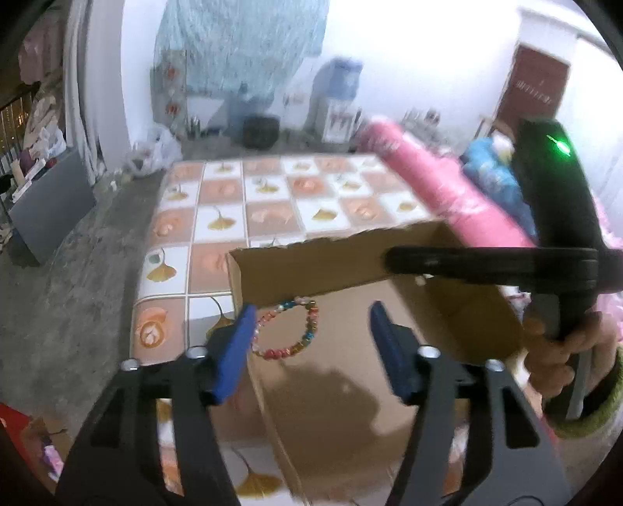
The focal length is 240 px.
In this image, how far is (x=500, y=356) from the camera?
218 mm

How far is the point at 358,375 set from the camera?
25.8 cm

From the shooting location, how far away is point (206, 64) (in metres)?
1.30

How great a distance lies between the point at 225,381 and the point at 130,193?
151.4 centimetres

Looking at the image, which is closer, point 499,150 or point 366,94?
point 499,150

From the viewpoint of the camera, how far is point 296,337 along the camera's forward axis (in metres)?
0.28

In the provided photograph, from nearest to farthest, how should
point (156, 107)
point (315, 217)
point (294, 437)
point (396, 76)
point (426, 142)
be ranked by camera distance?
point (294, 437) < point (315, 217) < point (426, 142) < point (156, 107) < point (396, 76)

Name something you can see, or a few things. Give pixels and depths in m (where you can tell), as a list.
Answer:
- beaded bracelet [288,330]
- tiled tablecloth [233,202]: 0.446 m
- pink roll [440,187]: 0.560 m

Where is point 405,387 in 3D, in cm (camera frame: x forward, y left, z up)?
(6.3, -3.0, -4.5)

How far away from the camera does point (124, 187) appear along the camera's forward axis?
3.669ft

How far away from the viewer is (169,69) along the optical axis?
1107 millimetres

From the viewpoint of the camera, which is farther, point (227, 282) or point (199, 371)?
point (227, 282)

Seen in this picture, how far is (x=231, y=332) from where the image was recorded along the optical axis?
9.0 cm

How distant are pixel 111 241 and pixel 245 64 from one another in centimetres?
156.7

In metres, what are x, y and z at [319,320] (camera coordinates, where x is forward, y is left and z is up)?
(0.303, -0.007, -0.095)

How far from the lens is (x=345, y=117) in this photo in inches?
68.60

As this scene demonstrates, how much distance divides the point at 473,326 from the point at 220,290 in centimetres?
36.0

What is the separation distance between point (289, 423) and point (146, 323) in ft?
0.72
